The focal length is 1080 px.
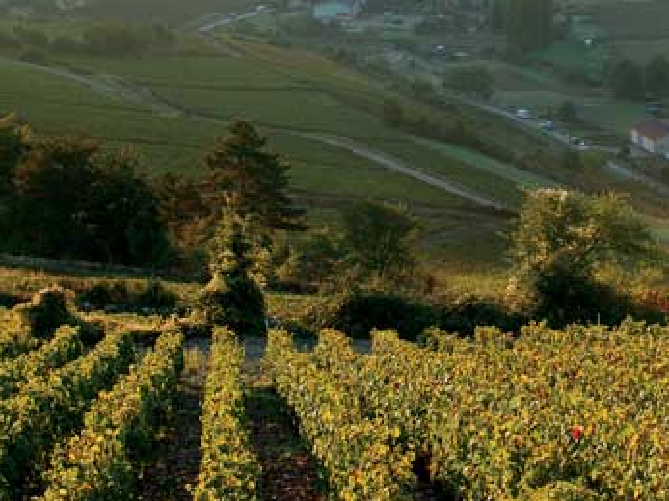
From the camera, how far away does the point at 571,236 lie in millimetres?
54171

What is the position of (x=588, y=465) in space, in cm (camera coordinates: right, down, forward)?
(441, 372, 1862)

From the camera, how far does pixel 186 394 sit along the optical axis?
33605 mm

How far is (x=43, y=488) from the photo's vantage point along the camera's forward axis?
22693mm

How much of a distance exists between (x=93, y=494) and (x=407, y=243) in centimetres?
4085

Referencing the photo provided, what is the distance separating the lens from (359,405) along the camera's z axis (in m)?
27.1

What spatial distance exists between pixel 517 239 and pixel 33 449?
37.4 m

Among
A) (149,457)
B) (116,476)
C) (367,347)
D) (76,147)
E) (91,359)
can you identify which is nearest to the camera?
(116,476)

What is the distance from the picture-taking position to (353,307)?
46.0m

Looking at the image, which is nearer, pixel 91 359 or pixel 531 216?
pixel 91 359

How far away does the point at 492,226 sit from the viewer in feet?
247

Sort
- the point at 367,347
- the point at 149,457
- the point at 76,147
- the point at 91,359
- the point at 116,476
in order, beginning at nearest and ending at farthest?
1. the point at 116,476
2. the point at 149,457
3. the point at 91,359
4. the point at 367,347
5. the point at 76,147

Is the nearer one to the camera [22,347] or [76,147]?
[22,347]

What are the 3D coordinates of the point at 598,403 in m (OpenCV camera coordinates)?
(5.82, 3.38, 23.59)

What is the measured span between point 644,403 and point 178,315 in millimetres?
26807

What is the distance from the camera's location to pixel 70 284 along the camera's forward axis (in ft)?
165

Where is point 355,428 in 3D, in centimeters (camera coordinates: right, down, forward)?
(44, 341, 2111)

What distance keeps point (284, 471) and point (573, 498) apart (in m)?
10.4

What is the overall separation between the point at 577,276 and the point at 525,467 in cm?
2910

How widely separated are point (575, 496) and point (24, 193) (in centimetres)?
5017

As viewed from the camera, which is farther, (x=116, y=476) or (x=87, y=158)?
(x=87, y=158)

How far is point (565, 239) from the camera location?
54155 millimetres

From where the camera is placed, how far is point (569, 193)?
56385 mm
